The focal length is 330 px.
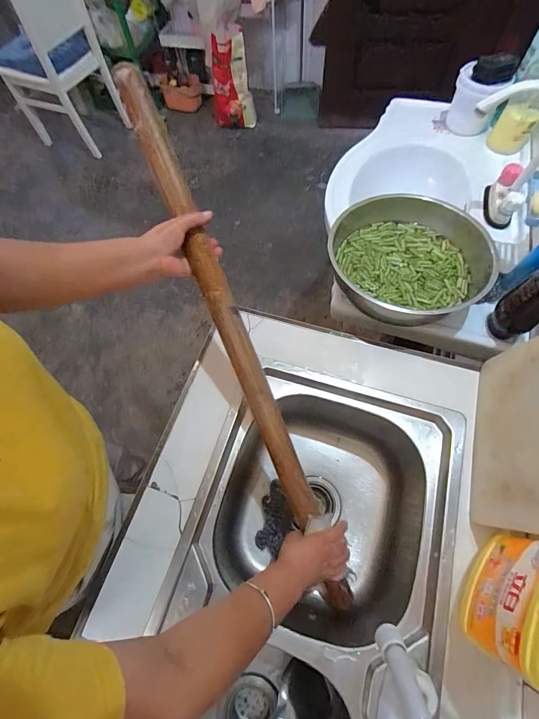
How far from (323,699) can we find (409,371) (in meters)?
0.56

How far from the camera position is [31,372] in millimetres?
332

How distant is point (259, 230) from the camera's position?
173.5 cm

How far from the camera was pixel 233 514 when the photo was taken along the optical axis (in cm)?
57.3

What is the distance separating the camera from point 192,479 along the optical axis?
61.7 cm

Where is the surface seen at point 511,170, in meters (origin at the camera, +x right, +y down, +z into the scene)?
(0.561, -0.438, 0.763)

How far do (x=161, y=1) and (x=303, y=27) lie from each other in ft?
2.69

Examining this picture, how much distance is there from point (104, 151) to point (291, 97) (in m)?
1.29

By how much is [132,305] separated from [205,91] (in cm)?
156.4

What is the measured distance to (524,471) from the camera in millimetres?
438

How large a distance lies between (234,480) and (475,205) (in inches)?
33.05

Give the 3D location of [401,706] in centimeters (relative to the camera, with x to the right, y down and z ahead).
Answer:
(16.1, 42.5, 40.3)

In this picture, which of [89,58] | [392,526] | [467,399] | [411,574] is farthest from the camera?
[89,58]

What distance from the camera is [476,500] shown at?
0.49 m

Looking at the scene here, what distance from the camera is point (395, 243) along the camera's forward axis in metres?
0.71

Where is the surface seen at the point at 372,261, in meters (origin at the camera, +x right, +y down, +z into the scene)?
(0.218, -0.207, 0.692)

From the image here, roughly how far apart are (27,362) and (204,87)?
2.48 meters

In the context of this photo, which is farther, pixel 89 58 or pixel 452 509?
pixel 89 58

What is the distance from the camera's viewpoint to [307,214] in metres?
1.86

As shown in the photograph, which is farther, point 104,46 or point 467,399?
point 104,46

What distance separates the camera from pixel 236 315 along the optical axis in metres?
0.52

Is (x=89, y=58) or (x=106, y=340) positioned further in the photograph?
(x=89, y=58)

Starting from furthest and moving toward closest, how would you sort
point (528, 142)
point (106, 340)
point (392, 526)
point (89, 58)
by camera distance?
point (89, 58) > point (106, 340) > point (528, 142) > point (392, 526)
